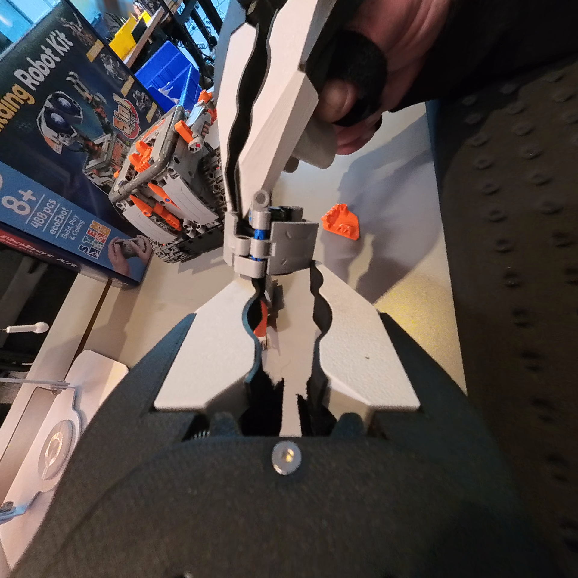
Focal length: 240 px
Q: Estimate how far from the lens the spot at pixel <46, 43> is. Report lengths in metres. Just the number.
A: 0.296
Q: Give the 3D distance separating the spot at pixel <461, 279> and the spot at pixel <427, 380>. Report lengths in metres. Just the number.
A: 0.112
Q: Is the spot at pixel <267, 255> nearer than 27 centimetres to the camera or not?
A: yes
